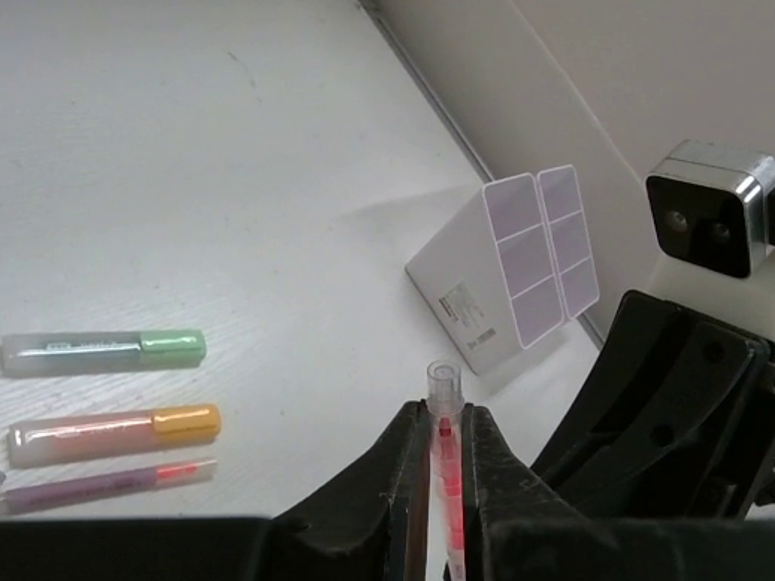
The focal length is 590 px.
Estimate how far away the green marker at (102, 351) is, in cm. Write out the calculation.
Real size ≈ 2.6 cm
Edge pixels: (102, 332), (104, 372)
Size in the image = √((104 - 102)² + (372 - 332)²) = 40 px
Distance from the camera = focal length · real size / size in the image = 590 · 2.6 / 40 = 38.4 cm
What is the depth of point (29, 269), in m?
0.377
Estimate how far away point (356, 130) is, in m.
0.657
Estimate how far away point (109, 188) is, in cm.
43.7
